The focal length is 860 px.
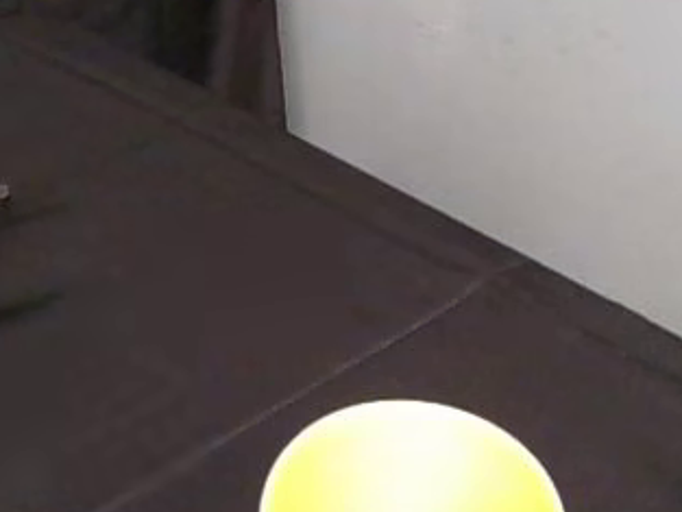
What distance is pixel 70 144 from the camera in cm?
61.5

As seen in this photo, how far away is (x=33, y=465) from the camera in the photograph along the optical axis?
0.357m

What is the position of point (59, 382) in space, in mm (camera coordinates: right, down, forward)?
(-133, 60, 403)

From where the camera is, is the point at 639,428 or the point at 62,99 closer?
the point at 639,428

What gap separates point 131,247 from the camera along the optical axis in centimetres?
50.7

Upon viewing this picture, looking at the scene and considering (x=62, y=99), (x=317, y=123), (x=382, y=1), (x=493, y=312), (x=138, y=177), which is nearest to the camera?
(x=493, y=312)

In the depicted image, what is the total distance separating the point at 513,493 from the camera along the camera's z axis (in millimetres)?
170

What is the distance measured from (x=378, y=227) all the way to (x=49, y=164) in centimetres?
23.1

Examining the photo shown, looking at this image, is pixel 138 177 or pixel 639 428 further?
pixel 138 177

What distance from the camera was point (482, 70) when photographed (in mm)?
843

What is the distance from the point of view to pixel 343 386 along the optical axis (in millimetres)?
410

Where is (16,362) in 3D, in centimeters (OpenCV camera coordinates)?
(-15.7, 5.2, 41.3)

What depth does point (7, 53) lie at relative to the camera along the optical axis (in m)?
0.761

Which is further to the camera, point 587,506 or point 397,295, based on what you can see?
point 397,295

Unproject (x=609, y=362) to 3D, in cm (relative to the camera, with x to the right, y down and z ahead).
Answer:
(13.7, 5.5, 43.4)

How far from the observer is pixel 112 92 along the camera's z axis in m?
0.700

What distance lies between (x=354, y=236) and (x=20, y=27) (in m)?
0.464

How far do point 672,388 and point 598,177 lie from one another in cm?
38.9

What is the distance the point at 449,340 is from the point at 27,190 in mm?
293

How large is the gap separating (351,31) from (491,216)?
26.0 centimetres

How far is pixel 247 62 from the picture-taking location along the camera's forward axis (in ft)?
3.291

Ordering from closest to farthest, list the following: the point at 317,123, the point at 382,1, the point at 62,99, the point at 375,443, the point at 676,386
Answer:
1. the point at 375,443
2. the point at 676,386
3. the point at 62,99
4. the point at 382,1
5. the point at 317,123

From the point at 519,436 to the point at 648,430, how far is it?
63 millimetres
